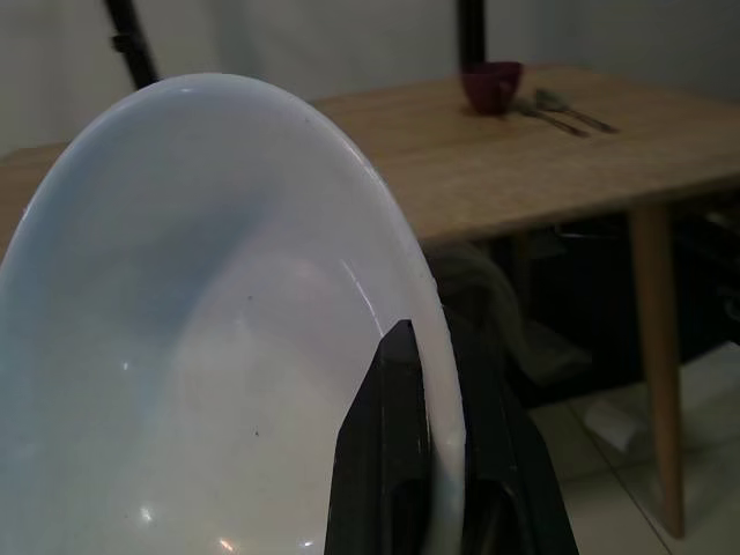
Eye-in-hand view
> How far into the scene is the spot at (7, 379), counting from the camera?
Its depth is about 0.132 metres.
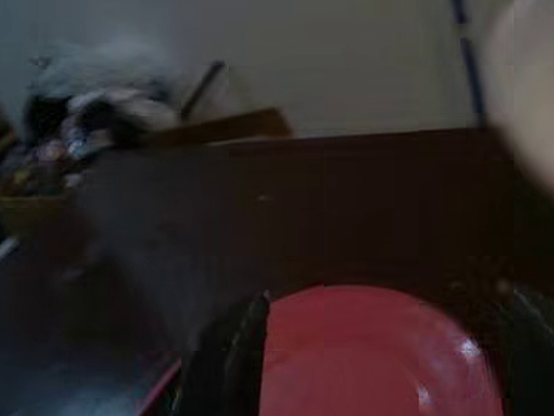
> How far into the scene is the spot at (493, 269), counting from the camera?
Its depth is about 0.343 metres.
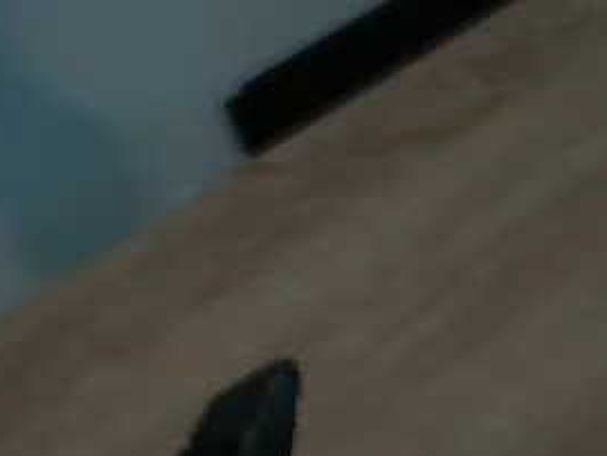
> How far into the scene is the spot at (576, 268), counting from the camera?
Its depth is about 0.305 metres.
